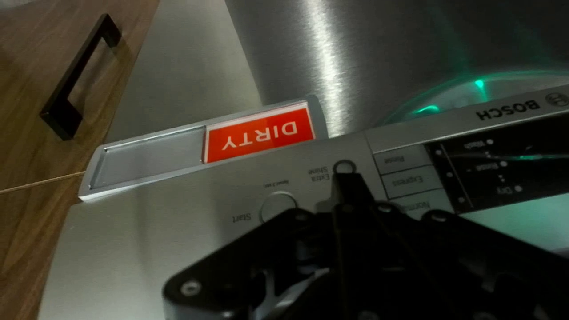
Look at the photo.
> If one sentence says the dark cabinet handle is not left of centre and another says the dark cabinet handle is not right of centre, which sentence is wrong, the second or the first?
The first.
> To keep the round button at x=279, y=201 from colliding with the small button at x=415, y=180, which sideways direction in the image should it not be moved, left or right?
Right.
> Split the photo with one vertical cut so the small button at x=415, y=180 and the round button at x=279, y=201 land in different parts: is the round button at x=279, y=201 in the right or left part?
Left.
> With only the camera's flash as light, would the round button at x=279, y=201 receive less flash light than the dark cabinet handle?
No.
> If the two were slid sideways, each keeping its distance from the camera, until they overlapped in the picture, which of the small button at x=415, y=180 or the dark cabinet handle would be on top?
The small button.
